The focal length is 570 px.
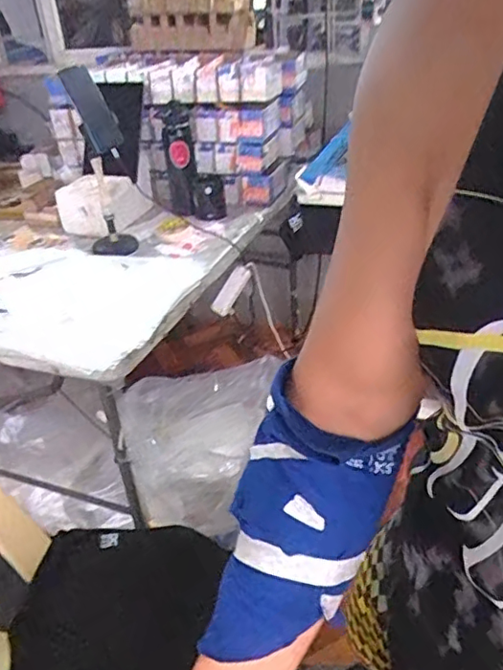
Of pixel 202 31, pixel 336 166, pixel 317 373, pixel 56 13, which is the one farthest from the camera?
pixel 56 13

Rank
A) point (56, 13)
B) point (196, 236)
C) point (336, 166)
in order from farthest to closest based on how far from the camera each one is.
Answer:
point (56, 13)
point (196, 236)
point (336, 166)

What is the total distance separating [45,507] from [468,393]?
156.1 cm

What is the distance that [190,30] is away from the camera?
171.8 cm

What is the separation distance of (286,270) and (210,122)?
75.4 centimetres

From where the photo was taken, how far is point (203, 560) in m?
1.025

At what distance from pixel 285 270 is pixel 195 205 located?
2.189ft

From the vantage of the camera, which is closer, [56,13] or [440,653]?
[440,653]

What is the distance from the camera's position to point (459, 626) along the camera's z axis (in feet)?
1.174

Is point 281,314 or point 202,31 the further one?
point 281,314

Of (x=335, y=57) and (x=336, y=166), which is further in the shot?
(x=335, y=57)

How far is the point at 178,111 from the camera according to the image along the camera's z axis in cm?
146.9

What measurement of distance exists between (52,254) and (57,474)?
2.047 feet

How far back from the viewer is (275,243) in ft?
6.651

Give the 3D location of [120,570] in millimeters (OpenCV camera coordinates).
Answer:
(-232, 417, 991)

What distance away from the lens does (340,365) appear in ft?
1.125

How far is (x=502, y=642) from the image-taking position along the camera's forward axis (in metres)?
0.324

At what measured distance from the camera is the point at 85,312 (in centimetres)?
114.2

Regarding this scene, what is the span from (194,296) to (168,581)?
56.0cm

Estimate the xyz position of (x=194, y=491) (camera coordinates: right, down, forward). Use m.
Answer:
(-0.116, 0.320, 1.153)

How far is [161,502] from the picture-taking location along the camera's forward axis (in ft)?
4.177

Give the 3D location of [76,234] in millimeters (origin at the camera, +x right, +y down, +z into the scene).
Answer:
(-447, -257, 1458)

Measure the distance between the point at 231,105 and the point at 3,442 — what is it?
1030 mm
